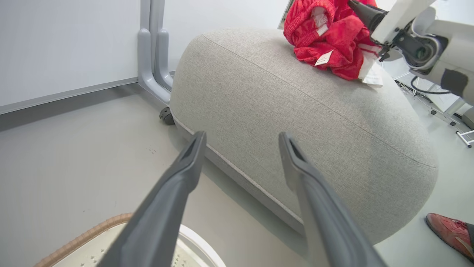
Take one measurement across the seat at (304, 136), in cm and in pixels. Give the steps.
Real span ≈ 52.5 cm
Endpoints: (173, 85), (433, 187)
Apparent span = √((433 - 173)² + (187 - 85)²) = 279 px
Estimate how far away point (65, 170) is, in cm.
39.3
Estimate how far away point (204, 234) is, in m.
0.394
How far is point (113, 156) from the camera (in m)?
0.458
